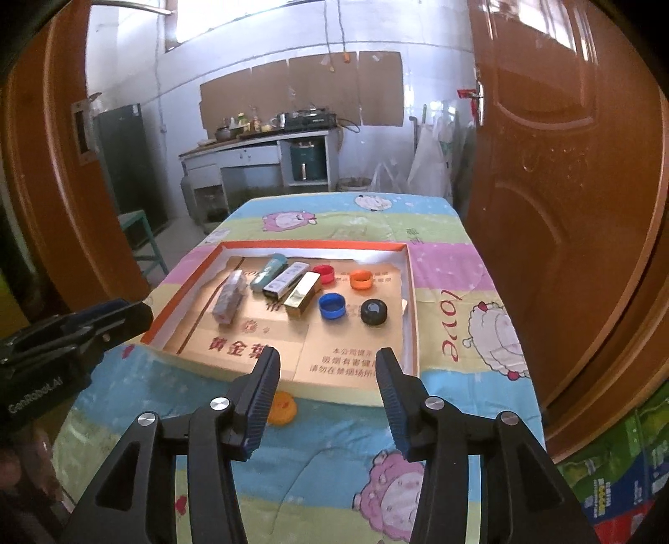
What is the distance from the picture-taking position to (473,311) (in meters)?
0.283

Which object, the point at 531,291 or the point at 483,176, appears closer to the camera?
the point at 531,291

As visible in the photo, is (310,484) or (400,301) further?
(400,301)

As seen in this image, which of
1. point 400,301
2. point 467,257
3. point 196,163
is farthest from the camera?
point 196,163

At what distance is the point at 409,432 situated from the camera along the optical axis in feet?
0.221

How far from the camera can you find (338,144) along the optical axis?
71.48 inches

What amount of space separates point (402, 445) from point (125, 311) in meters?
0.156

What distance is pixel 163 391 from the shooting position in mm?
221

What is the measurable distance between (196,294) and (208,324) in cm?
7.2

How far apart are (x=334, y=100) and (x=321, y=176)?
2.320 feet

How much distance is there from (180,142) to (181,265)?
2.486 meters

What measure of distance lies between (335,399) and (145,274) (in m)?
1.757

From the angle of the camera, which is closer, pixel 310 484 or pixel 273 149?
pixel 310 484

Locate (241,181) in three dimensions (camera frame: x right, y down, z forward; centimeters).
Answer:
(-72.9, -86.3, 192.3)

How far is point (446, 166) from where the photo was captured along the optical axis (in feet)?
3.979

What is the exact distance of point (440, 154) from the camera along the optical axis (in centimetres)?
117.9

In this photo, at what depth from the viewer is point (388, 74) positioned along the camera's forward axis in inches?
57.12

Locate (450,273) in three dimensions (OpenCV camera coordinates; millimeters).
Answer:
(175, -19, 345)

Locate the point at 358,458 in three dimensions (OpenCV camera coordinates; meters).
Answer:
(0.022, 0.135, 0.170)

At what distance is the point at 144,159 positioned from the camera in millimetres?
1964

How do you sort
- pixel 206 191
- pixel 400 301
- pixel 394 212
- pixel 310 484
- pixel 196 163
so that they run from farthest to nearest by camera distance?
pixel 206 191
pixel 196 163
pixel 394 212
pixel 400 301
pixel 310 484

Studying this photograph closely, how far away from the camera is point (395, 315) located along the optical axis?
282 millimetres

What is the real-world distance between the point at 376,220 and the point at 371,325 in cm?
28.2
